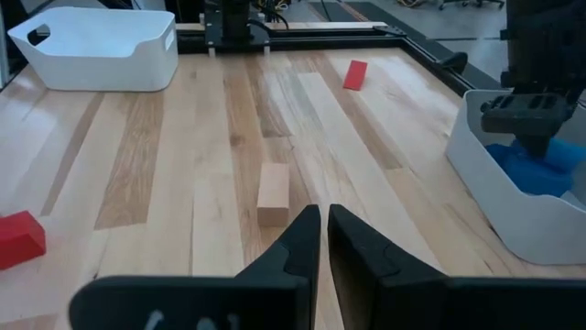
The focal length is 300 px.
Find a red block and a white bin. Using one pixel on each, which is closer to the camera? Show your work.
Red block: at (23, 247), depth ≈ 24.1 cm
White bin: at (124, 35), depth ≈ 51.0 cm
Comparison: 24.1 < 51.0
Closer to the camera: red block
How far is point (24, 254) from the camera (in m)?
0.24
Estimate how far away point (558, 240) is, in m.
0.25
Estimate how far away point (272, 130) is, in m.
0.41
